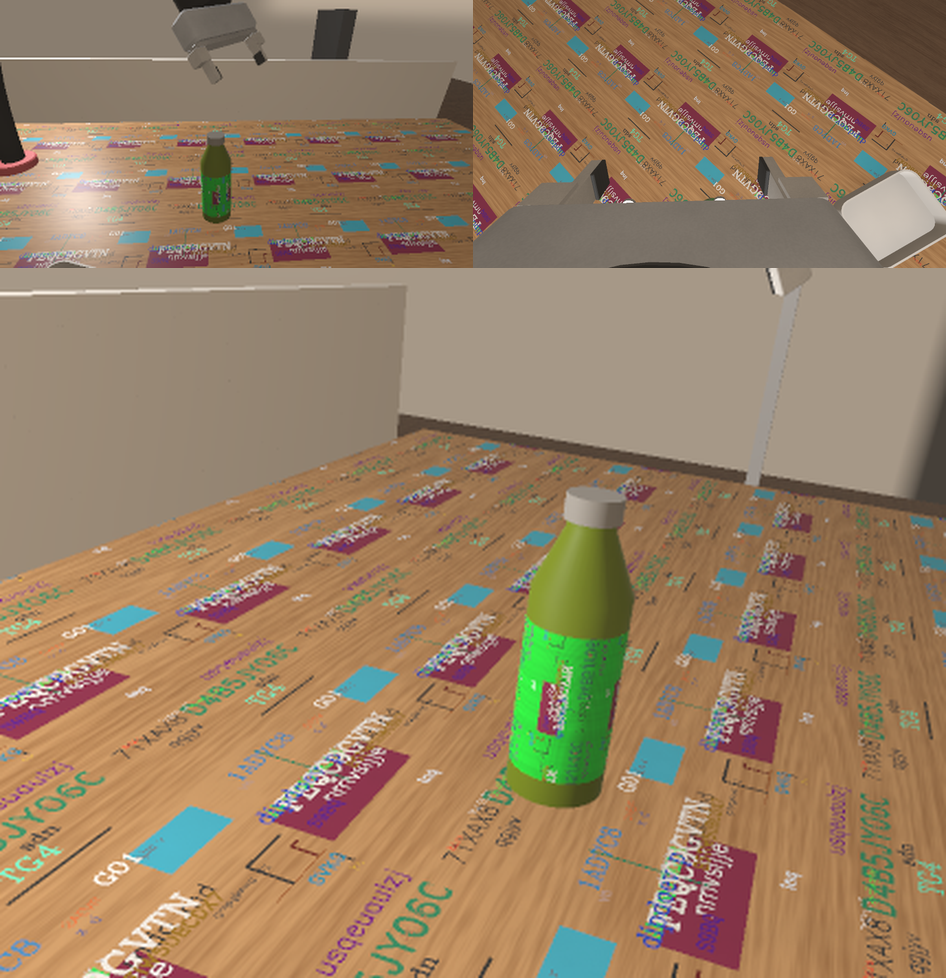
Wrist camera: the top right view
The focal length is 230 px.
How far away is the tray from the hand's fingertips (mm)? Format: JSON
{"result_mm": 405}
